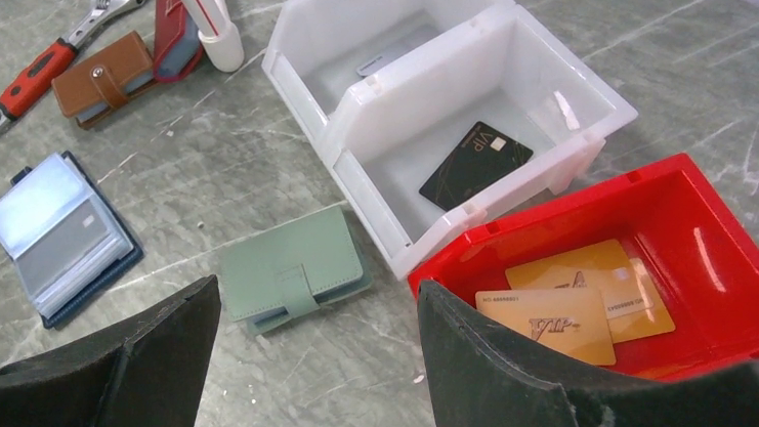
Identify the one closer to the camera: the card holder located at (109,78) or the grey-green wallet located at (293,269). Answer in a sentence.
Checking the card holder located at (109,78) against the grey-green wallet located at (293,269), the one with less depth is the grey-green wallet.
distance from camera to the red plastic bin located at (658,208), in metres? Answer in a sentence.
From where the picture was taken, the red plastic bin located at (658,208) is about 0.290 metres away.
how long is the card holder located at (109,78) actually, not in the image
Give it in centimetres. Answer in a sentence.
The estimated length of the card holder located at (109,78) is 10.7 centimetres.
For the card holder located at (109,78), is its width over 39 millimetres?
Yes
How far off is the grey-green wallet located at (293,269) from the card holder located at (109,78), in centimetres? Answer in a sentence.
Taking depth into account, the card holder located at (109,78) and the grey-green wallet located at (293,269) are 29.5 centimetres apart.
